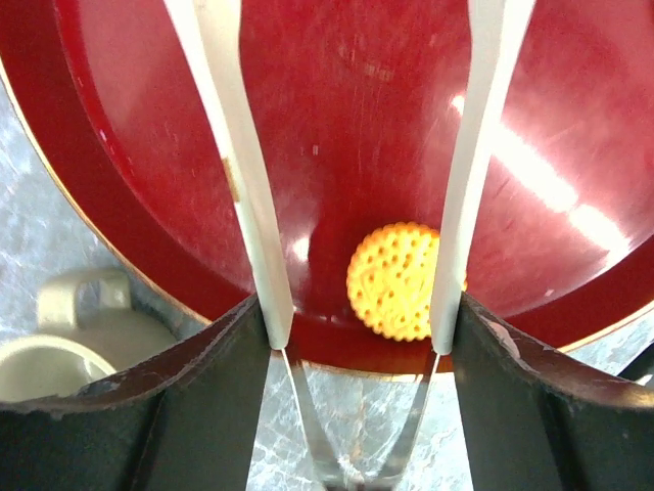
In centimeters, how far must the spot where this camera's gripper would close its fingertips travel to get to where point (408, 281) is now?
3.1

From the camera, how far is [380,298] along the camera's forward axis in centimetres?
17.5

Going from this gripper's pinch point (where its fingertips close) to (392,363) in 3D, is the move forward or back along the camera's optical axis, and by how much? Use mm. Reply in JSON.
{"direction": "forward", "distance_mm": 26}

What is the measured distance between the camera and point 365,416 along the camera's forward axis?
20.7 centimetres

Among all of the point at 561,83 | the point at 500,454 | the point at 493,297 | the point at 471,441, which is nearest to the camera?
the point at 500,454

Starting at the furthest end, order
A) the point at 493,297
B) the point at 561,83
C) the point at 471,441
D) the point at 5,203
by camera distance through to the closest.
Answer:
1. the point at 5,203
2. the point at 493,297
3. the point at 561,83
4. the point at 471,441

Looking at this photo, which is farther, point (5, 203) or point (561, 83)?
point (5, 203)

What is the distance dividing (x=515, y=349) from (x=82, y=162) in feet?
0.576

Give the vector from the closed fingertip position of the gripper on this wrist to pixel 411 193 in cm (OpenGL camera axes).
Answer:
(2.4, 4.0, -3.1)

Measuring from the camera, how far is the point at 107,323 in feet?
0.587

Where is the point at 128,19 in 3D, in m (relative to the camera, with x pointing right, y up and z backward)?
(-0.079, 0.091, -0.184)

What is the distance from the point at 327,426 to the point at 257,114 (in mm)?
145

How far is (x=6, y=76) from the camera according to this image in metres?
0.170

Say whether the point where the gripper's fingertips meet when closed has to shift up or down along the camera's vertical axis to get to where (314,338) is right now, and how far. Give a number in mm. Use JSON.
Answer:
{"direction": "down", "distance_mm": 20}

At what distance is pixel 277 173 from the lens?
0.612 ft

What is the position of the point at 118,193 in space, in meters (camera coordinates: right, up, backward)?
(-0.086, 0.021, -0.191)

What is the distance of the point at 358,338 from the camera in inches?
7.40

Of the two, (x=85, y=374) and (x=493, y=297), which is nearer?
(x=493, y=297)

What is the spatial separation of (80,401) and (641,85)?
0.655ft

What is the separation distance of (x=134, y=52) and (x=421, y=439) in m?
0.211

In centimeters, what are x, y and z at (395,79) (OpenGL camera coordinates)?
(2.7, 6.5, -17.2)

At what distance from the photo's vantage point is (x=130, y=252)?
180mm

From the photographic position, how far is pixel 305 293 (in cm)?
19.5

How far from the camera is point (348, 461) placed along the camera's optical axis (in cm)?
21.3

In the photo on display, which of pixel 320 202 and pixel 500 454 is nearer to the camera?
pixel 500 454

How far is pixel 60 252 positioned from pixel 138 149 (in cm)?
6.3

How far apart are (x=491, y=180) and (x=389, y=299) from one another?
63mm
